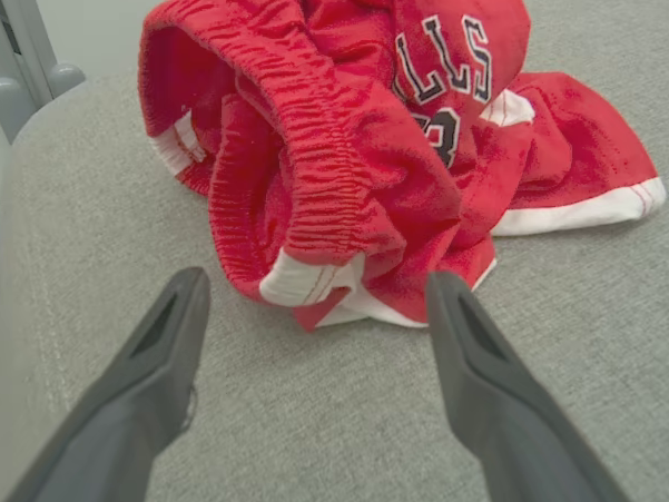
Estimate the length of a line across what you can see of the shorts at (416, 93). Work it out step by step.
Actual span ≈ 12.7 cm
Edge pixels: (209, 208), (530, 31)
Span in the image = sqrt((530 - 209)^2 + (208 - 31)^2) = 367 px
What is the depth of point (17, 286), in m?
0.275
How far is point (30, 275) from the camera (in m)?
0.268
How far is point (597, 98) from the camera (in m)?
0.215
